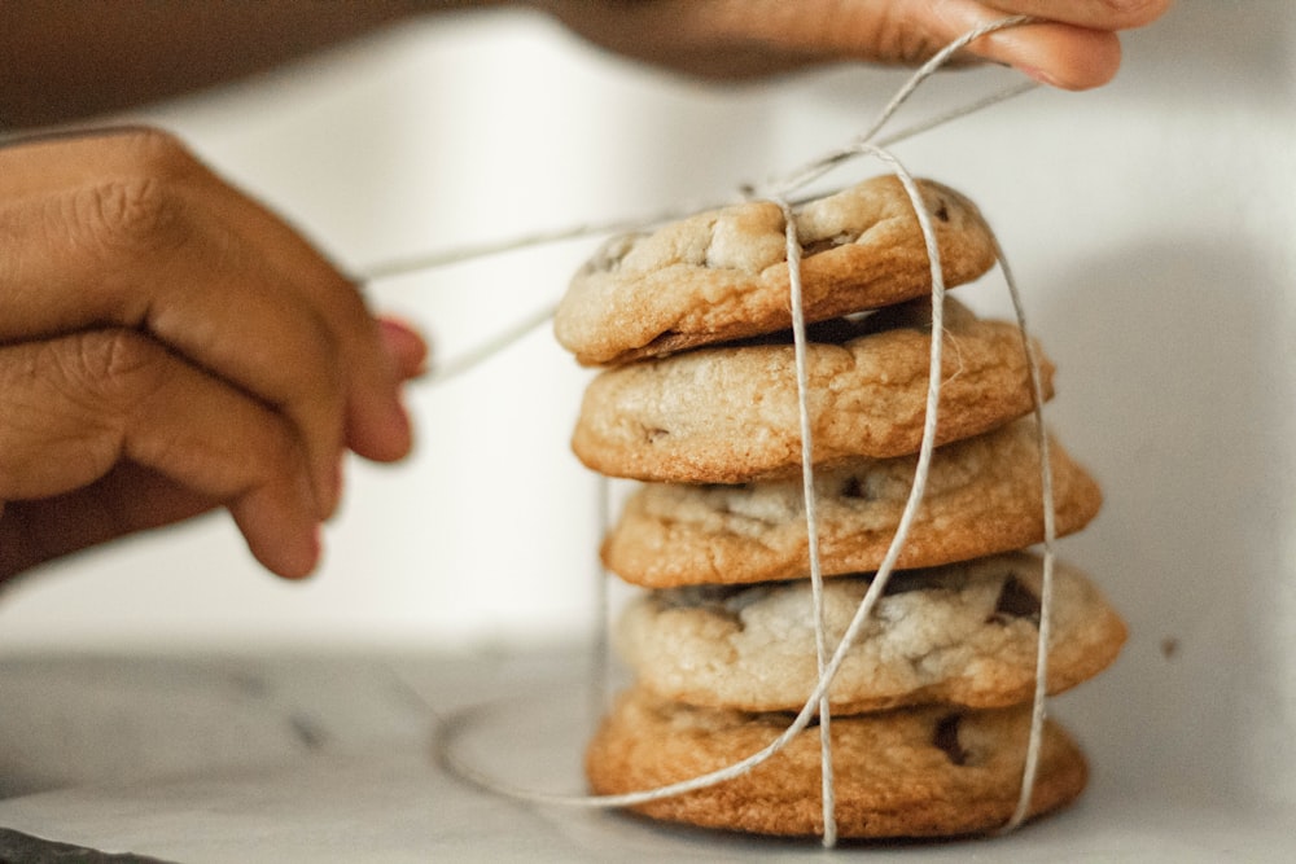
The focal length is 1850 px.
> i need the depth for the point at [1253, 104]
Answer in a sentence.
The depth of the point at [1253, 104] is 34cm.
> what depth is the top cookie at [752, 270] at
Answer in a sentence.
Along the camera's viewing axis, the top cookie at [752, 270] is 30cm out.
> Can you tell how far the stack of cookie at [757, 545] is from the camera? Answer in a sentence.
The distance between the lens and the stack of cookie at [757, 545] is 31cm.
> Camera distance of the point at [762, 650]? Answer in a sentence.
The distance between the lens and the point at [762, 650] is 31cm.
